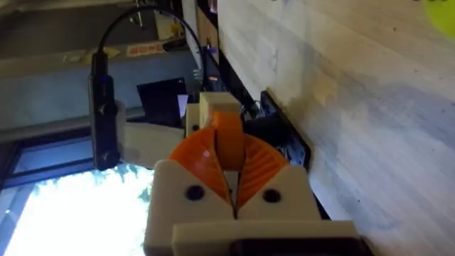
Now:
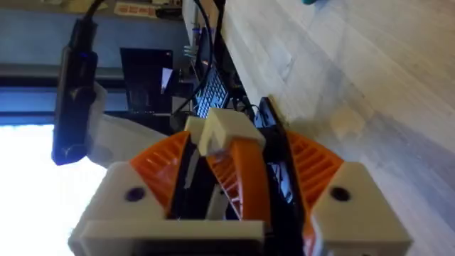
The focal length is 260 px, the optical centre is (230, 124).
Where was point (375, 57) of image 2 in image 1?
[331, 26]
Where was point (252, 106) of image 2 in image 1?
[255, 101]
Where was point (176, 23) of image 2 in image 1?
[183, 52]
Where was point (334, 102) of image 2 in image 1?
[312, 74]
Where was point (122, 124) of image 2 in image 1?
[139, 125]
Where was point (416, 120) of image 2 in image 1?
[368, 67]
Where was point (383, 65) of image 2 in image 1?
[337, 31]
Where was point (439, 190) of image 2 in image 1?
[395, 117]
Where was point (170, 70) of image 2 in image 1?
[186, 96]
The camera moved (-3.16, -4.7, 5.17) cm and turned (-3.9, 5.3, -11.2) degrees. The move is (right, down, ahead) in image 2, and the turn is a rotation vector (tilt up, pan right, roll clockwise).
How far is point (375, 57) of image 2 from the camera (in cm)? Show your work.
Match in image 1: (331, 26)
Lens distortion: small
With the camera's turn undone = (331, 26) rotated by (3.9, -5.3, 11.2) degrees = (325, 28)
Parallax in x = 325 - 375 = -50 px
Pixels from centre = 325 - 230 = 95 px
Depth = (focal length * move right - pixels from centre * move ahead) / parallax = (260 * (-3.16) - 95 * 5.17) / (-50) = (-821.6 - 491.15) / (-50) = -1312.75 / (-50) = 26.3 cm
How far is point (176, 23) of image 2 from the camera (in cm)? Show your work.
Match in image 1: (183, 52)
Lens distortion: small
With the camera's turn undone = (183, 52) rotated by (3.9, -5.3, 11.2) degrees = (174, 20)
Parallax in y = 20 - 23 = -3 px, too small to triangulate
Depth by eye: about 312.1 cm
